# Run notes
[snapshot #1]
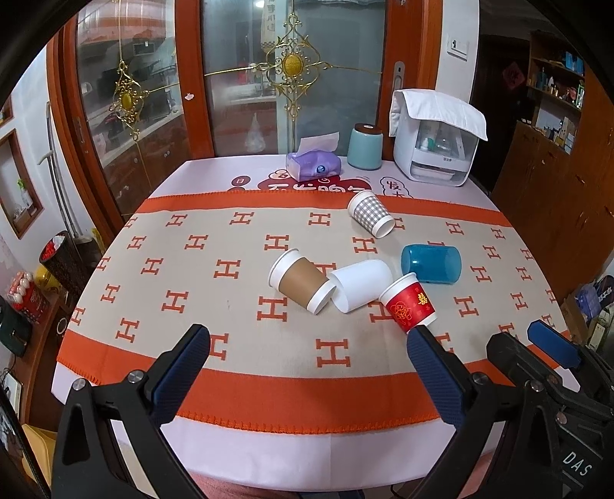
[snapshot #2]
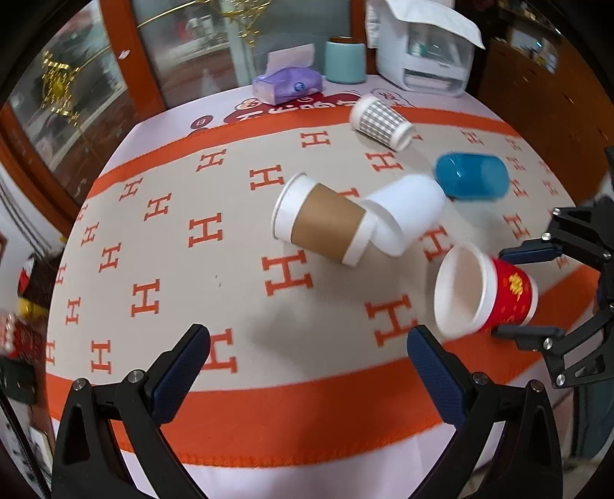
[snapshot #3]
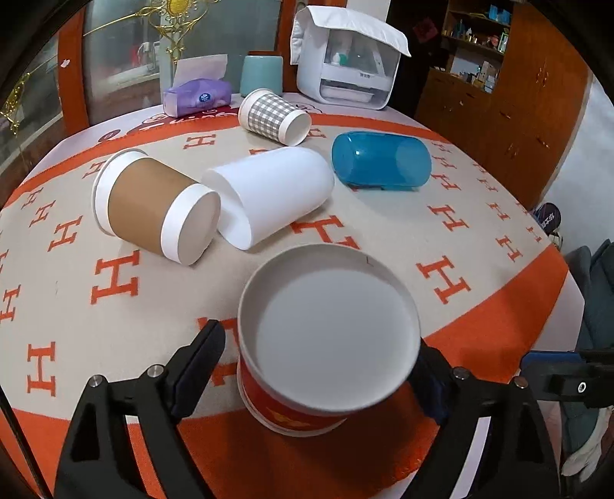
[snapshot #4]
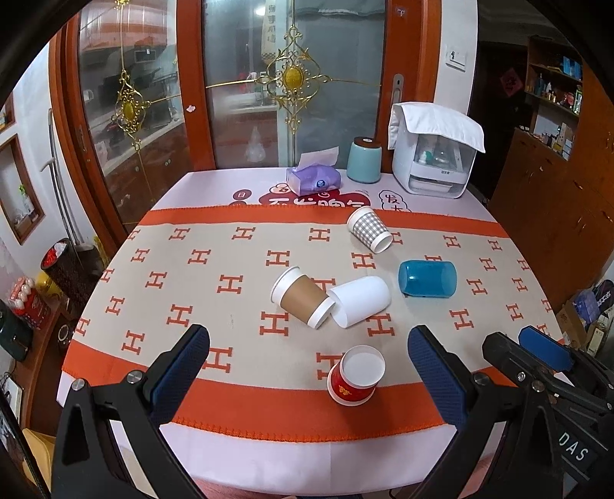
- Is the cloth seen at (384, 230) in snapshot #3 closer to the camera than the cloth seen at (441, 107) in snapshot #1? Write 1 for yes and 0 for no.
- 1
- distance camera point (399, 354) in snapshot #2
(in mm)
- Roughly 189 mm
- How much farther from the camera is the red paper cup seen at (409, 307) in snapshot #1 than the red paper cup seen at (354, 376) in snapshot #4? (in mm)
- 60 mm
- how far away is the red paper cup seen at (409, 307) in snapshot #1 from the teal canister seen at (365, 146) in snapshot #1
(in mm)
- Roughly 533 mm
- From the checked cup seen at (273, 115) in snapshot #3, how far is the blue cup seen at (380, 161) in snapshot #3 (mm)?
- Roughly 150 mm
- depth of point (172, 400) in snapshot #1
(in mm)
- Roughly 68 mm
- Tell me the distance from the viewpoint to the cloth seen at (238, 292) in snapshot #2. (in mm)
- Roughly 228 mm
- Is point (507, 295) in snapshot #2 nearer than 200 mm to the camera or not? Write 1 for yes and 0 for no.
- 1
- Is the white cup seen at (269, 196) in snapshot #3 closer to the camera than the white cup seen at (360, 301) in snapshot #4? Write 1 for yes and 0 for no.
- 1
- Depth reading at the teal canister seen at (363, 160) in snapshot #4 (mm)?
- Roughly 667 mm
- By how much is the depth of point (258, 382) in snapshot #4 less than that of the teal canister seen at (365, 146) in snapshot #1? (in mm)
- 342 mm
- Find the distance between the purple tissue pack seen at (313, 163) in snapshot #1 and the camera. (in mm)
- Roughly 608 mm
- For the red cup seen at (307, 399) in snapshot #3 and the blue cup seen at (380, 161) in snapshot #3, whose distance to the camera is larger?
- The blue cup
